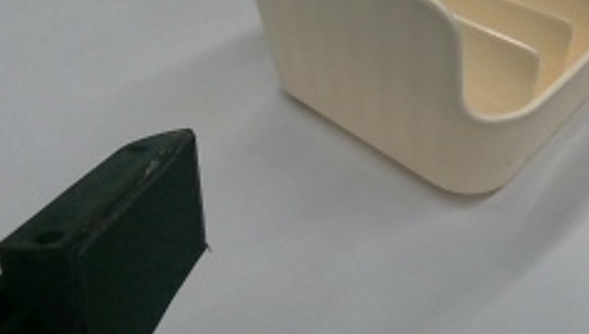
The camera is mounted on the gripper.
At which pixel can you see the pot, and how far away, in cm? Not in view.
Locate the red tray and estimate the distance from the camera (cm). Red tray not visible.
